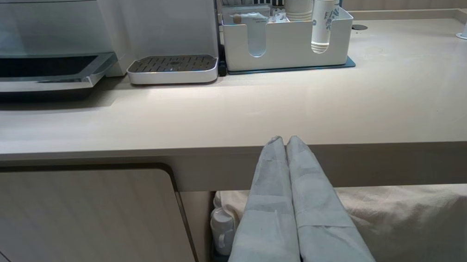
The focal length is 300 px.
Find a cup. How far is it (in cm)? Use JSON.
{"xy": [303, 8], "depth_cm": 66.9}
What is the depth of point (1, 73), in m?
0.589
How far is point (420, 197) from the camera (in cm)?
78.6
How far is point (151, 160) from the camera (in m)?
0.492
